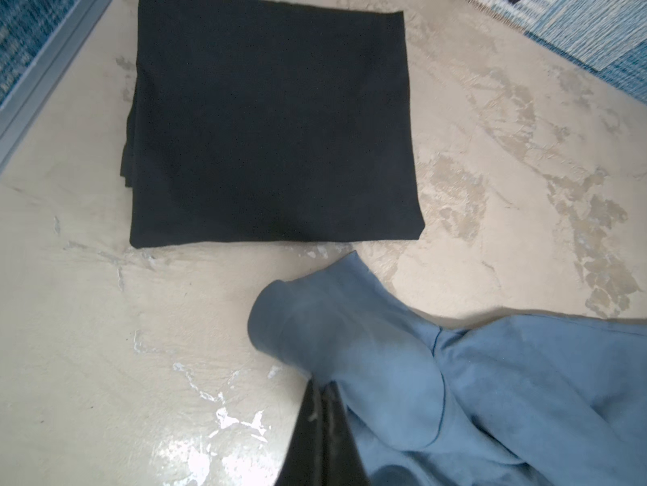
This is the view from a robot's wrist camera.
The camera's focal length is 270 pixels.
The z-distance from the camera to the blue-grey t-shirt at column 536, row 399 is 25.8 centimeters.
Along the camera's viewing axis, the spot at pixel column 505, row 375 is 26.1 centimeters out.
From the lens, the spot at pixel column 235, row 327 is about 23.1 centimeters away.
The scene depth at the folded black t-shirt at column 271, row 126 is 24.0 centimeters.
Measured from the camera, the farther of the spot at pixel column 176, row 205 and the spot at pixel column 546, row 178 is the spot at pixel column 546, row 178.
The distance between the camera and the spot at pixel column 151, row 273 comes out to 22.3 centimeters.
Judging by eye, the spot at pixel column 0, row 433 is 18.7 centimeters from the camera.
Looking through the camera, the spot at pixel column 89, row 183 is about 22.3 centimeters away.
